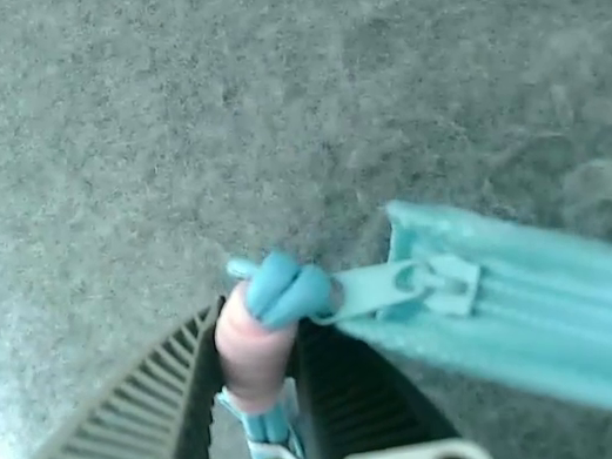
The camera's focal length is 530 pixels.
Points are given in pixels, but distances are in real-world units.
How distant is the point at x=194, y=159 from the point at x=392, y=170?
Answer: 0.080 m.
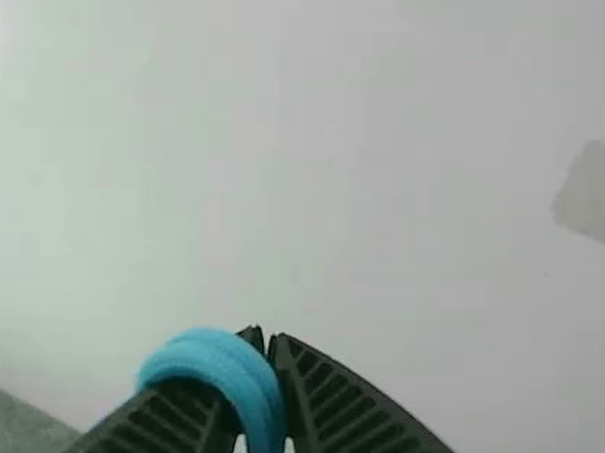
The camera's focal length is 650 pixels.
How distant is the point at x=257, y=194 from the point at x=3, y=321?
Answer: 0.304 m.
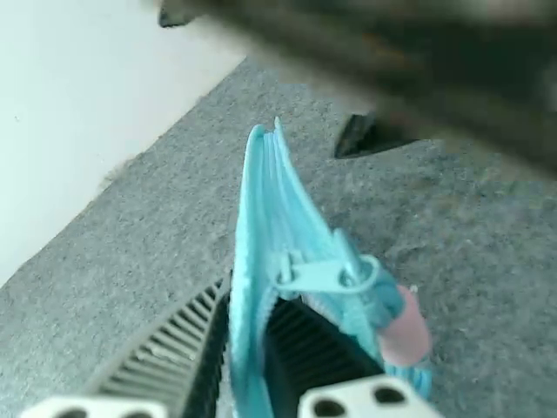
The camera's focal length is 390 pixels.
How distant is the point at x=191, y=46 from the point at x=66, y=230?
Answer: 0.270 m.
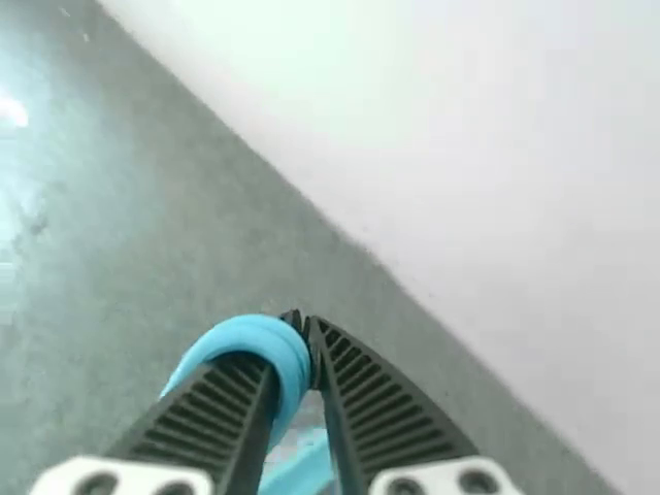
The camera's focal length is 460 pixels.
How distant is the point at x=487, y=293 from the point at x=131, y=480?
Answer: 0.396 m.
